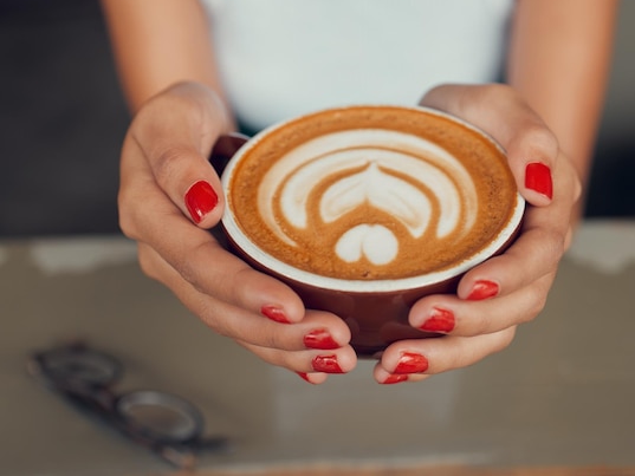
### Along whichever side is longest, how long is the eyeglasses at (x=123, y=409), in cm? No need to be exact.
13 cm

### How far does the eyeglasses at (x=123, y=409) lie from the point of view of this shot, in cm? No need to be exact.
81 cm

